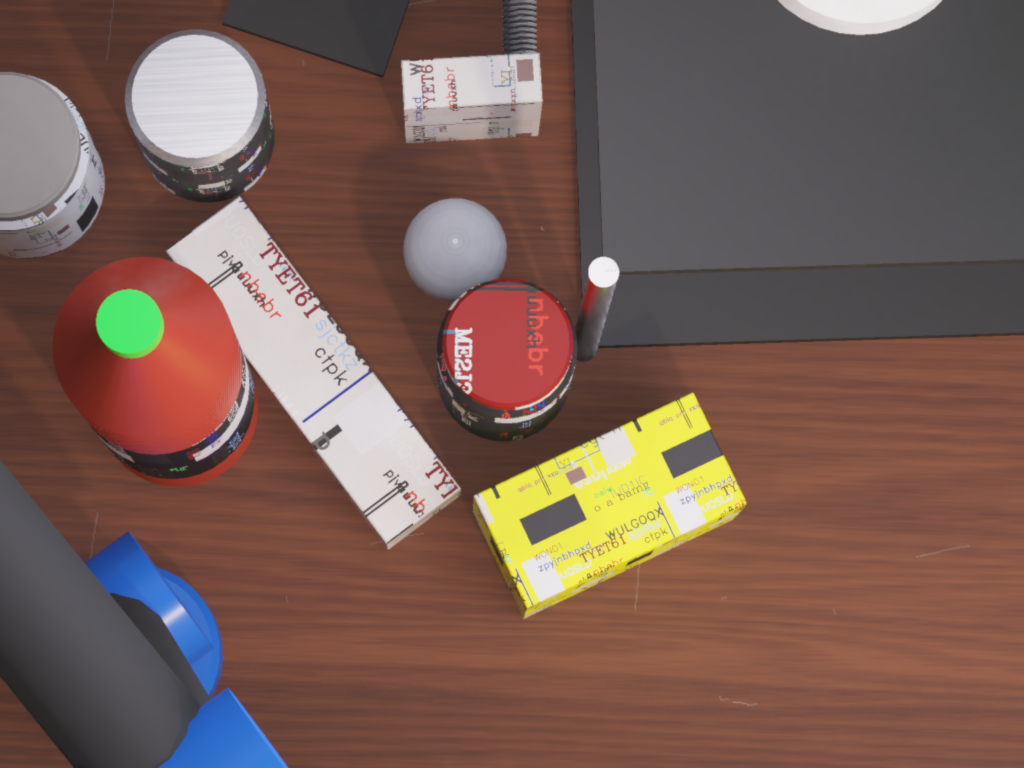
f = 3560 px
The distance from the camera to the surface at (243, 89) is 188 cm.
Measured from the camera, the bottle located at (157, 370) is 169 cm away.
The picture puts the surface at (29, 130) at a depth of 187 cm.
The estimated depth of the surface at (219, 254) from the camera is 194 cm.
Seen from the camera, the can located at (200, 115) lies at a depth of 187 cm.
The can located at (200, 115) and the surface at (411, 256) sit about 14 cm from each other.
